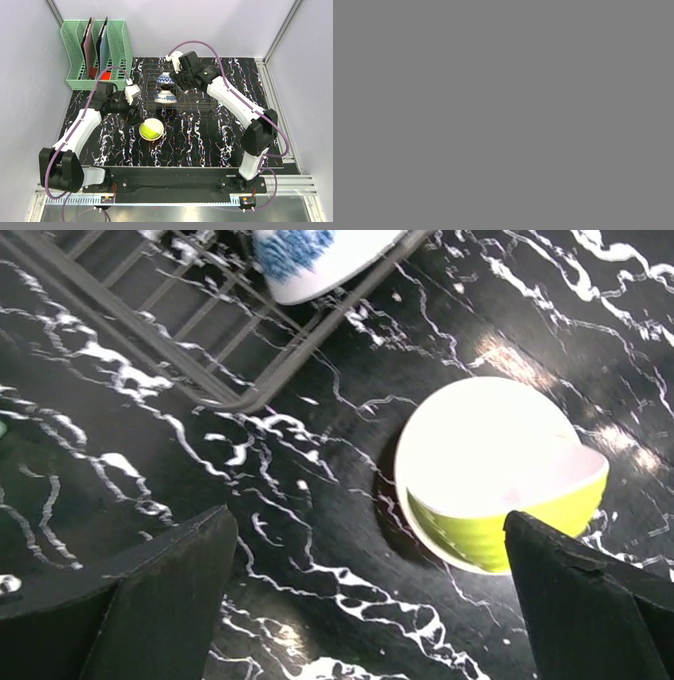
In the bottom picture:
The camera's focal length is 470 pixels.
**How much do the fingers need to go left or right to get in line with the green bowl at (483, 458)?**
Right: 6.6 cm

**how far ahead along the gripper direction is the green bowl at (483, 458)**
10.4 cm

